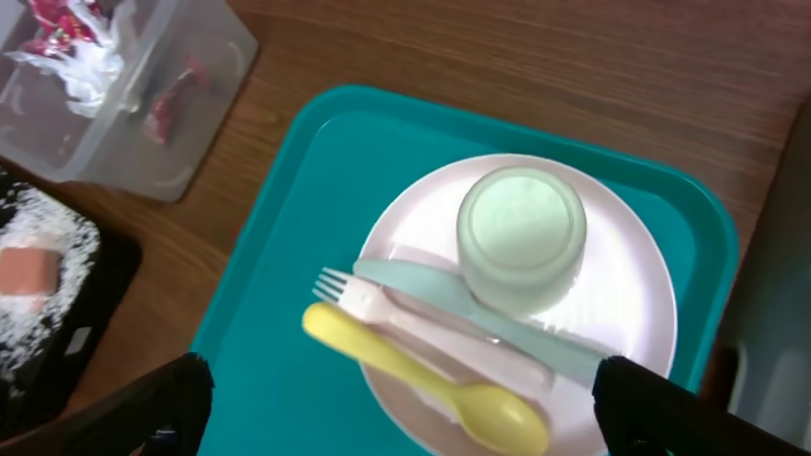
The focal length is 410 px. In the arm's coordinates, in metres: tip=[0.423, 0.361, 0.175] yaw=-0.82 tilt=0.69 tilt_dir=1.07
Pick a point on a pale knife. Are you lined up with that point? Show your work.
Pale knife: at (507, 328)
Where the gripper would land if lowered straight down: (469, 341)
Error right in the picture ~ 0.022 m
Error up in the picture ~ 0.008 m
Picture right, in the arm's axes = (cos(yaw), sin(yaw)) = (cos(-0.82), sin(-0.82)) = (0.682, -0.731)
Picture up, in the arm's axes = (-sin(yaw), cos(yaw)) = (0.731, 0.682)
Move = error right * picture right + error up * picture up = 0.022 * (0.682, -0.731) + 0.008 * (0.731, 0.682) = (0.021, -0.011) m
Goal = tip + move = (0.423, 0.361) + (0.021, -0.011) = (0.444, 0.350) m
Distance to move = sqrt(0.021**2 + (-0.011)**2) = 0.024 m
Lined up (within 0.02 m)? 0.024 >= 0.02, so no
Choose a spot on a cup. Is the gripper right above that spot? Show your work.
Cup: at (520, 238)
Where the gripper would land if lowered straight down: (469, 341)
Error right in the picture ~ 0.030 m
Error up in the picture ~ 0.050 m
Picture right, in the arm's axes = (cos(yaw), sin(yaw)) = (cos(-0.82), sin(-0.82)) = (0.682, -0.731)
Picture up, in the arm's axes = (-sin(yaw), cos(yaw)) = (0.731, 0.682)
Move = error right * picture right + error up * picture up = 0.030 * (0.682, -0.731) + 0.050 * (0.731, 0.682) = (0.057, 0.012) m
Goal = tip + move = (0.423, 0.361) + (0.057, 0.012) = (0.480, 0.373) m
Distance to move = sqrt(0.057**2 + 0.012**2) = 0.058 m
Lined up (within 0.02 m)? 0.058 >= 0.02, so no
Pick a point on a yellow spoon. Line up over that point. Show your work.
Yellow spoon: at (418, 381)
Where the gripper would land if lowered straight down: (469, 341)
Error right in the picture ~ -0.030 m
Error up in the picture ~ -0.023 m
Picture right, in the arm's axes = (cos(yaw), sin(yaw)) = (cos(-0.82), sin(-0.82)) = (0.682, -0.731)
Picture up, in the arm's axes = (-sin(yaw), cos(yaw)) = (0.731, 0.682)
Move = error right * picture right + error up * picture up = -0.030 * (0.682, -0.731) + (-0.023) * (0.731, 0.682) = (-0.037, 0.006) m
Goal = tip + move = (0.423, 0.361) + (-0.037, 0.006) = (0.386, 0.367) m
Distance to move = sqrt((-0.037)**2 + 0.006**2) = 0.037 m
Lined up before the move (within 0.02 m)? 0.037 >= 0.02, so no
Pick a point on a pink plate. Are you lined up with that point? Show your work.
Pink plate: at (621, 322)
Where the gripper would land if lowered straight down: (469, 341)
Error right in the picture ~ 0.087 m
Error up in the picture ~ 0.012 m
Picture right, in the arm's axes = (cos(yaw), sin(yaw)) = (cos(-0.82), sin(-0.82)) = (0.682, -0.731)
Picture up, in the arm's axes = (-sin(yaw), cos(yaw)) = (0.731, 0.682)
Move = error right * picture right + error up * picture up = 0.087 * (0.682, -0.731) + 0.012 * (0.731, 0.682) = (0.068, -0.055) m
Goal = tip + move = (0.423, 0.361) + (0.068, -0.055) = (0.491, 0.306) m
Distance to move = sqrt(0.068**2 + (-0.055)**2) = 0.087 m
Lined up (within 0.02 m)? 0.087 >= 0.02, so no
